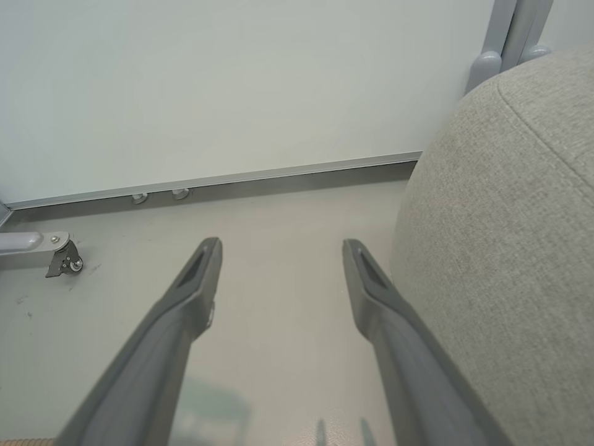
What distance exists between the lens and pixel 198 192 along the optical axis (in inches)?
26.38

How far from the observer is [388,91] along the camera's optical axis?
465 mm

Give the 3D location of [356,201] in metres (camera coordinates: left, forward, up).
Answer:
(-0.111, 0.588, 0.040)

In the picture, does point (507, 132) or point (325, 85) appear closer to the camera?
point (507, 132)

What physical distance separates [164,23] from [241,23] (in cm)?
10.2

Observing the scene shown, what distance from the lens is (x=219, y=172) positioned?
0.56 metres

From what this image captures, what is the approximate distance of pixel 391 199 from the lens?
580mm

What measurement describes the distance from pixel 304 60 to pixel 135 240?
462 mm

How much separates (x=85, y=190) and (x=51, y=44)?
28.5 cm

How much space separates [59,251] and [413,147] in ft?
2.17

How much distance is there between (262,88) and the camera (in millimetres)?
452

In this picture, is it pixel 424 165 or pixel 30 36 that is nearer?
pixel 424 165

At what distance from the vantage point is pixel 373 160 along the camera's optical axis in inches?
21.92

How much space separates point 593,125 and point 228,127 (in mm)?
445

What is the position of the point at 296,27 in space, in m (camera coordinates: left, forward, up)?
(0.000, 0.397, 0.257)

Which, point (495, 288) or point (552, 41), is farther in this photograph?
point (552, 41)

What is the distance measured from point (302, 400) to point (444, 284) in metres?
0.26

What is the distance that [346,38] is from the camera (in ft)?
1.34

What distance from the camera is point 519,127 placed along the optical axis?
174 millimetres

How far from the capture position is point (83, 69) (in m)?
0.41

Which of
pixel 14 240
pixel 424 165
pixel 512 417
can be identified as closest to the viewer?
pixel 512 417

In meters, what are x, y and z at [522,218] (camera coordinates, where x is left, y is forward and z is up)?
(-0.108, 0.153, 0.002)

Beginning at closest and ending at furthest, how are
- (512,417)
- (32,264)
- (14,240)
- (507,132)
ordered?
(512,417)
(507,132)
(14,240)
(32,264)
